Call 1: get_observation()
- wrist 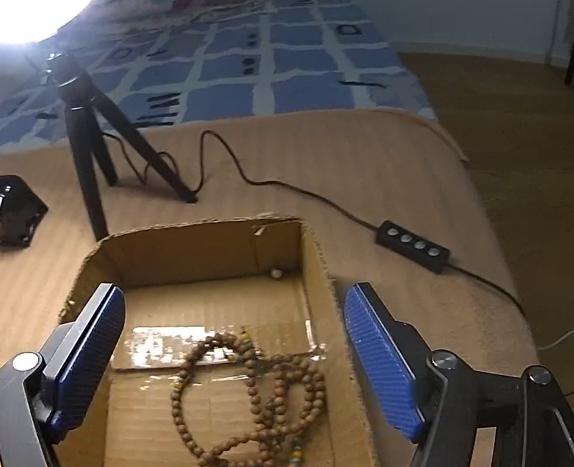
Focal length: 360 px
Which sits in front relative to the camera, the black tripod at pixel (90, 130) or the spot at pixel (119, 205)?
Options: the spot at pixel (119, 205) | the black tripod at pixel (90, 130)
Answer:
the black tripod at pixel (90, 130)
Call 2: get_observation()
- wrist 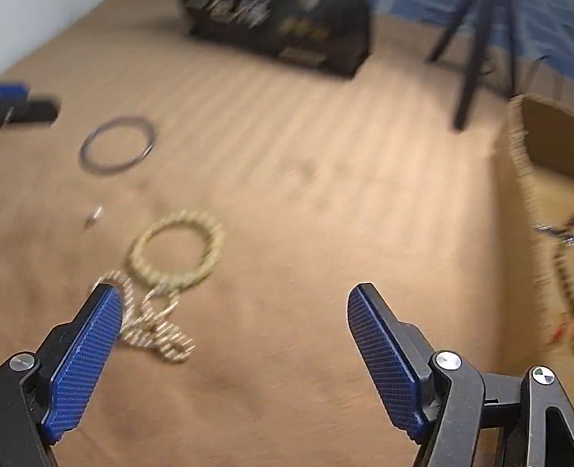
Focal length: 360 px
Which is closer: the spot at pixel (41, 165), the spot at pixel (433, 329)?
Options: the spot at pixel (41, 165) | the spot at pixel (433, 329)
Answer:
the spot at pixel (433, 329)
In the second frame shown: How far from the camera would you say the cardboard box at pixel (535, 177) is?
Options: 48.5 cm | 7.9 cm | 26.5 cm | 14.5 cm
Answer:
26.5 cm
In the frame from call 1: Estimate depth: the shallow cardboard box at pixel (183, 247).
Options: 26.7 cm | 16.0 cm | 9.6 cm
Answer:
26.7 cm
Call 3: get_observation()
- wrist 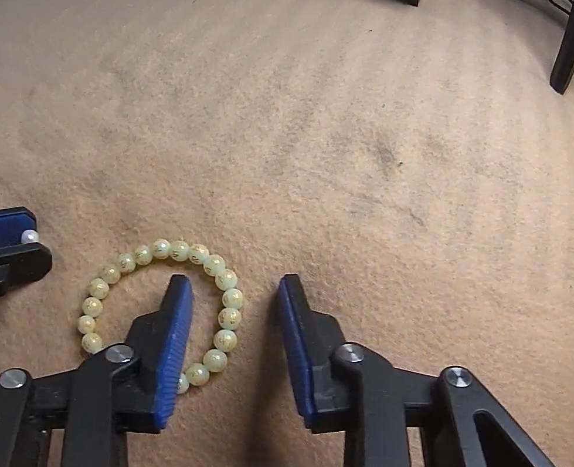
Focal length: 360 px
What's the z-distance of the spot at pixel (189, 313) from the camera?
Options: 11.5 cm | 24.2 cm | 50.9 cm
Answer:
11.5 cm
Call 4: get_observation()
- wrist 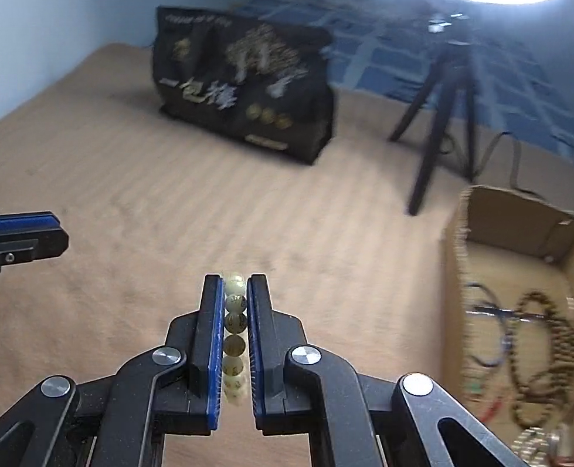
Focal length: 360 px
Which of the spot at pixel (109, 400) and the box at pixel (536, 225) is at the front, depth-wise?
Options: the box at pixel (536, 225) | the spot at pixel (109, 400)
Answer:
the spot at pixel (109, 400)
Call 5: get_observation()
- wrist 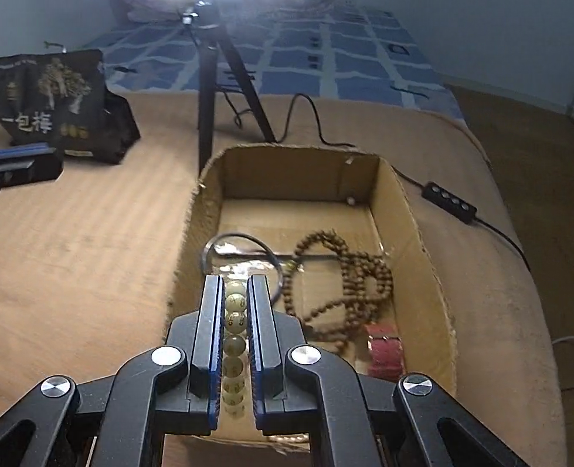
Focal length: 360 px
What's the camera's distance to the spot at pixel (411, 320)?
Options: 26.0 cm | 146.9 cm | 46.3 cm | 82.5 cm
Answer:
26.0 cm
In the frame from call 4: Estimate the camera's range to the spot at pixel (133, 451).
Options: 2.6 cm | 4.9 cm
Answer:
4.9 cm
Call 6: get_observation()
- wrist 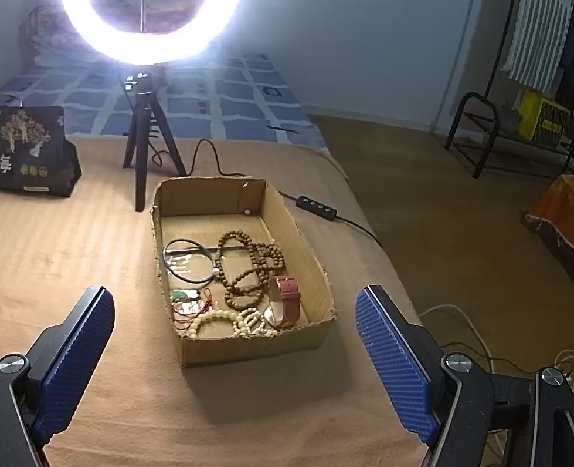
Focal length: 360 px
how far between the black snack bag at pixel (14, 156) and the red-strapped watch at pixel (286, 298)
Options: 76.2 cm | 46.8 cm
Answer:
46.8 cm
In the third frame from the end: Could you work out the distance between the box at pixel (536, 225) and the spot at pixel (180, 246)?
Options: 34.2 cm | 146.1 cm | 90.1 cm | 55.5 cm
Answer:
34.2 cm
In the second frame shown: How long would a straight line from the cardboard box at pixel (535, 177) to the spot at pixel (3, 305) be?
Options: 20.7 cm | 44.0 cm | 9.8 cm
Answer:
44.0 cm
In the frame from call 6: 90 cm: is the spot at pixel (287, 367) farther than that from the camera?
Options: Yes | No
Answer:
No
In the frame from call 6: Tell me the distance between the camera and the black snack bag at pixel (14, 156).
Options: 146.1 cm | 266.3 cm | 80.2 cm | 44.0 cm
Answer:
44.0 cm
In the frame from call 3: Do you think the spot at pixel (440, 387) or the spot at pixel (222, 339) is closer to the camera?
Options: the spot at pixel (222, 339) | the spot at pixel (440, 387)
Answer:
the spot at pixel (440, 387)
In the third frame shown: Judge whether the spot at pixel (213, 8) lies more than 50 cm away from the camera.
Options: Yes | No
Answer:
No
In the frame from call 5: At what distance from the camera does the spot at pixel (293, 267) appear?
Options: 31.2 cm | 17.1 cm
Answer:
31.2 cm
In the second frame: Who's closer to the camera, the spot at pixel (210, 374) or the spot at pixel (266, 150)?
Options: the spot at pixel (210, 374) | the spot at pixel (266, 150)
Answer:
the spot at pixel (210, 374)
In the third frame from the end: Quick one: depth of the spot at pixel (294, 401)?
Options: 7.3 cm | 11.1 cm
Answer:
7.3 cm
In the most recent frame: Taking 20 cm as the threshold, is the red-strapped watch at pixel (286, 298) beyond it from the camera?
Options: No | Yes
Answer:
Yes
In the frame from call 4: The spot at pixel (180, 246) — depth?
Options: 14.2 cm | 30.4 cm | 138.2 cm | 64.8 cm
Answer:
30.4 cm
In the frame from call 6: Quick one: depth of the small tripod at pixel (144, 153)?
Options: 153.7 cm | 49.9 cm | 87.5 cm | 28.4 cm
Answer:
49.9 cm
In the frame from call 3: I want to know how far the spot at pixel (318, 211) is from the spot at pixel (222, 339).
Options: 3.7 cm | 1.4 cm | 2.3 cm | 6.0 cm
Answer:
6.0 cm
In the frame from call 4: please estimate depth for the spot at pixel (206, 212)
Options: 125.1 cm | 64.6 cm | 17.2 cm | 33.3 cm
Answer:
33.3 cm
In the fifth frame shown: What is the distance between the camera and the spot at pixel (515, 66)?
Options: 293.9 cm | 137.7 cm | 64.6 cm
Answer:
137.7 cm
